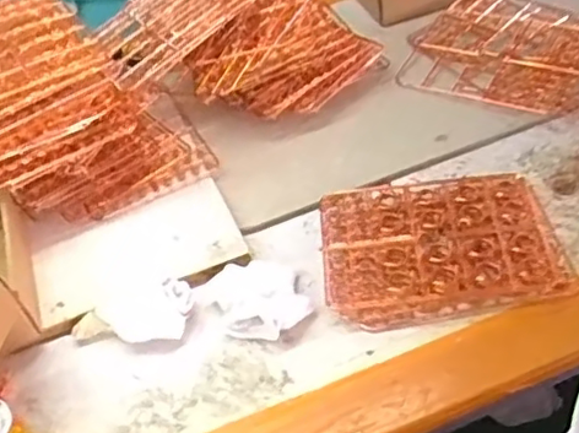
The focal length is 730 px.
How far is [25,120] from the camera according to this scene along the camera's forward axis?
779mm

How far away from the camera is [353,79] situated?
0.928 metres

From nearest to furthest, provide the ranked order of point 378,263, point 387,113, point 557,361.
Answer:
point 557,361 → point 378,263 → point 387,113

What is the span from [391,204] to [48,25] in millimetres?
433

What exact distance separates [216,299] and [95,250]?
0.568 feet

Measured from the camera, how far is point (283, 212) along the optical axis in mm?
828

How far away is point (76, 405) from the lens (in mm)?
708

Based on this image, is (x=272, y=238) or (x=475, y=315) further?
(x=272, y=238)

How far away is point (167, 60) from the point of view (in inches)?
34.23

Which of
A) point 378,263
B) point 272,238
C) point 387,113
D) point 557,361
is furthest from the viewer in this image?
point 387,113

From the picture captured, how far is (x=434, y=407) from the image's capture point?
25.44 inches

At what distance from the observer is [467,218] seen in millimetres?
762

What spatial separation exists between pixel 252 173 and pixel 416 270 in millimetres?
247

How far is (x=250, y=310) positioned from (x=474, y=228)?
245 millimetres

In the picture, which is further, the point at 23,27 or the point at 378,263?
the point at 23,27

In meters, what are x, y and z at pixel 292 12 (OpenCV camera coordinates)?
(0.004, -0.241, 0.879)

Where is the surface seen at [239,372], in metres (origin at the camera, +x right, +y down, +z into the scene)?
(-0.048, 0.150, 0.708)

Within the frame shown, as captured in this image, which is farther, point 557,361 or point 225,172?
point 225,172

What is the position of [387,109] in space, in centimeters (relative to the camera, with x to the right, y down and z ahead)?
(12.1, -13.2, 91.2)

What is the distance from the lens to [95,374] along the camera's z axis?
2.384 feet

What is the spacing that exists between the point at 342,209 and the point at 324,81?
0.191 meters

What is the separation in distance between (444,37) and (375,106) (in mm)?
154

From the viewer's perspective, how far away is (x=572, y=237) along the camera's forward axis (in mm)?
753
